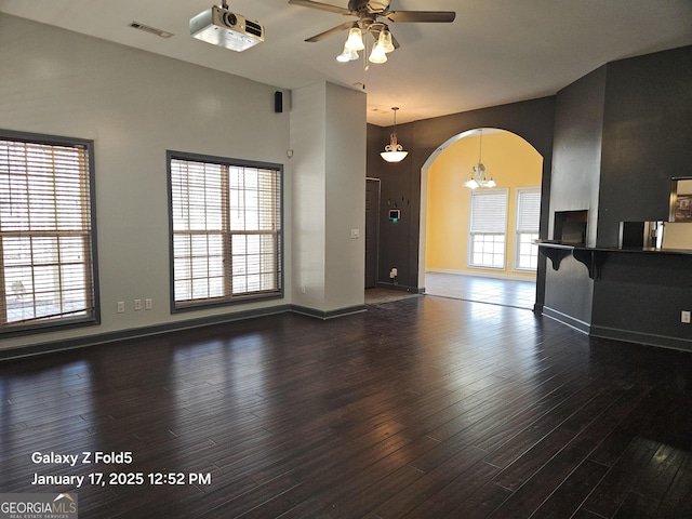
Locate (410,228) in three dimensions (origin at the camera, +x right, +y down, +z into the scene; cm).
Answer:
(123, -59, 813)

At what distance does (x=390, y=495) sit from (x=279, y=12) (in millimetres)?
3760

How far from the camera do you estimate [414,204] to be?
8031 mm

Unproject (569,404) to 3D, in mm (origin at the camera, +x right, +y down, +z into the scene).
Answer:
(1652, 1076, 3146)

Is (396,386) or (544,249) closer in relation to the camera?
(396,386)

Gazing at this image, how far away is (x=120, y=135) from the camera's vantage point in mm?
4551

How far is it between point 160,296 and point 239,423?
8.85 ft

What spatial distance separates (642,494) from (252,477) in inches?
77.6

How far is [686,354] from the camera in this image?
4402 mm

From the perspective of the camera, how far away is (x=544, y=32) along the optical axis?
407cm

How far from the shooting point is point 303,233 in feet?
20.1

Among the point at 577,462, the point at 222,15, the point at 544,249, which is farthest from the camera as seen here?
the point at 544,249

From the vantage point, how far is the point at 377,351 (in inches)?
174

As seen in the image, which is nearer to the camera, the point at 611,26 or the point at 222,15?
the point at 222,15

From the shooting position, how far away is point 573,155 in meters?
5.57

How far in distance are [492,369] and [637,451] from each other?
146 cm

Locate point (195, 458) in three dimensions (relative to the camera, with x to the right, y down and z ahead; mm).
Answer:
(-846, 1119, 2385)

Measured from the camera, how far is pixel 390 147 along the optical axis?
6.96 metres

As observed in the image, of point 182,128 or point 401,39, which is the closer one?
point 401,39

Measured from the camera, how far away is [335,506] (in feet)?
6.56

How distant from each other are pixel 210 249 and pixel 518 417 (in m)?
4.05

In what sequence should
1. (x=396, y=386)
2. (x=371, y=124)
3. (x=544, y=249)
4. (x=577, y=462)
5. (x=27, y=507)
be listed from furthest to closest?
(x=371, y=124) > (x=544, y=249) > (x=396, y=386) > (x=577, y=462) > (x=27, y=507)

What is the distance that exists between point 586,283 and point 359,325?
285 cm
